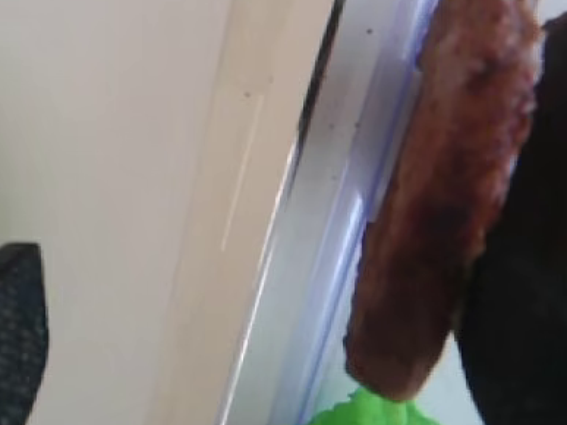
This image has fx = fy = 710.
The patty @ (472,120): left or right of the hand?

right

